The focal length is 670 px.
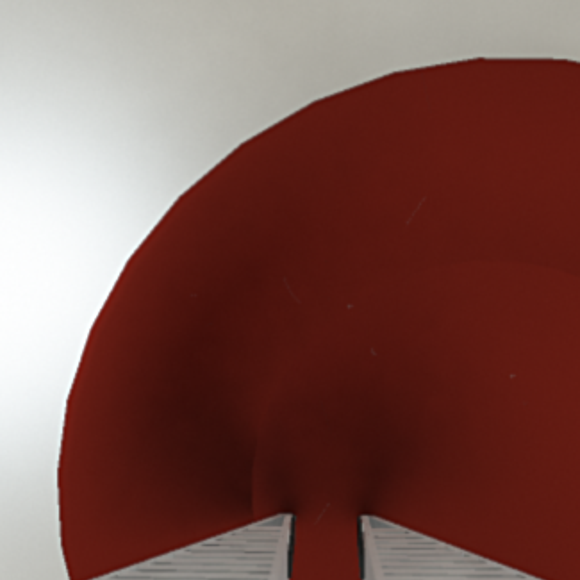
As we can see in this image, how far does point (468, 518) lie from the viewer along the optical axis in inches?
6.52

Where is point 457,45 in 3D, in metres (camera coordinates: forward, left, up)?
(0.155, -0.039, 0.057)

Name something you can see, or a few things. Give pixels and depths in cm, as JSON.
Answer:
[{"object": "plate", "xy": [498, 379], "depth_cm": 16.1}]

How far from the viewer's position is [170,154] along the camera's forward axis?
0.16 metres

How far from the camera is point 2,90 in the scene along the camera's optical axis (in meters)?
0.16

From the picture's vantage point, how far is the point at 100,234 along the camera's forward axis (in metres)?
0.17

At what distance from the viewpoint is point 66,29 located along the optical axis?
0.524 ft

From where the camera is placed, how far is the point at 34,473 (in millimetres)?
175

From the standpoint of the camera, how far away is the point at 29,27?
0.525ft

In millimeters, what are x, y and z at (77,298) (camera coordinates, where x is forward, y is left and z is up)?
(168, 52, -2)

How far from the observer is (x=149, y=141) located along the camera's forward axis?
16.2cm
